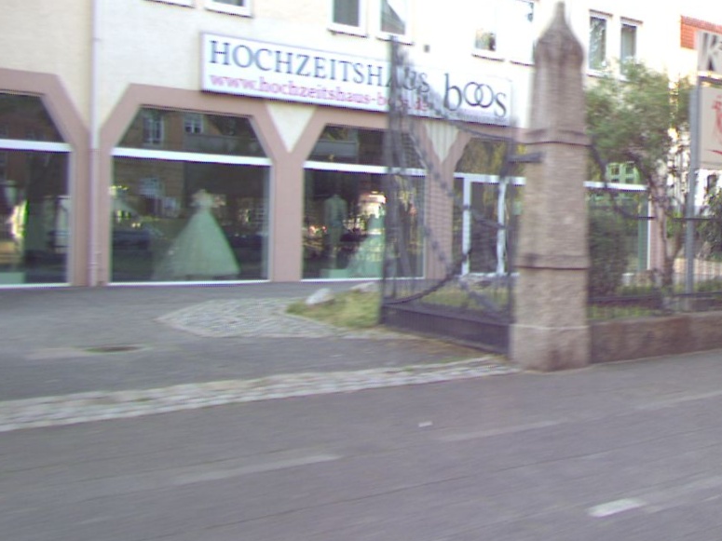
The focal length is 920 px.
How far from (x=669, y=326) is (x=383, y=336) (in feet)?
9.36

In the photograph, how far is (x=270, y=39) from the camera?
712 inches

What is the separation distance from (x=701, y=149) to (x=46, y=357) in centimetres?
742

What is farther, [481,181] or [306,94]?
[306,94]

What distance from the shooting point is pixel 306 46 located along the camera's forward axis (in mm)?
18432

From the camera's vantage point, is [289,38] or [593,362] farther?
[289,38]

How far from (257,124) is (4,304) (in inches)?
257

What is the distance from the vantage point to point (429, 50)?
65.2ft

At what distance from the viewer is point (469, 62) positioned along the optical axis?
20.4m

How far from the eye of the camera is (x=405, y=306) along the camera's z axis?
1010cm

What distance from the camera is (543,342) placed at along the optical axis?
782 centimetres

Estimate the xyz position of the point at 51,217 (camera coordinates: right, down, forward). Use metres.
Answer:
(-4.97, -0.86, 16.77)

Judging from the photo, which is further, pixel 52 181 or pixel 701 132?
pixel 52 181

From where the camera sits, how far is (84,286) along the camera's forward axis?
1594 centimetres

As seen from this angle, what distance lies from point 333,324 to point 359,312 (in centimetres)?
47

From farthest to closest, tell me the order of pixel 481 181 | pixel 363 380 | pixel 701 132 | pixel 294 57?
pixel 294 57 > pixel 701 132 > pixel 481 181 > pixel 363 380

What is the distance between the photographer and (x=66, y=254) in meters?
16.8

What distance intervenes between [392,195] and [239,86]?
8.16 metres

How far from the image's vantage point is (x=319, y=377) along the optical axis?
7177 mm

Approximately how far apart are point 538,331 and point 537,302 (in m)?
0.26

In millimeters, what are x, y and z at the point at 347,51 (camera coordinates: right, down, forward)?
(-229, -4199, 18806)

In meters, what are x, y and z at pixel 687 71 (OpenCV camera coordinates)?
(4.23, -2.50, 11.45)

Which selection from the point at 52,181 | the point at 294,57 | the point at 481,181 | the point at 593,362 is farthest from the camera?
the point at 294,57
